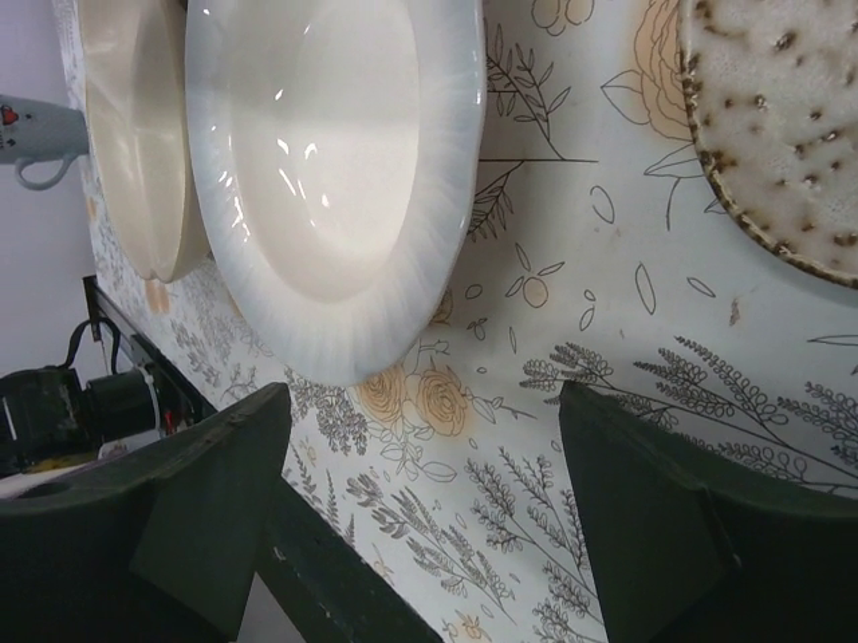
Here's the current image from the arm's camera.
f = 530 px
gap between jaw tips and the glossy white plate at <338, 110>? About 12.4cm straight-line.
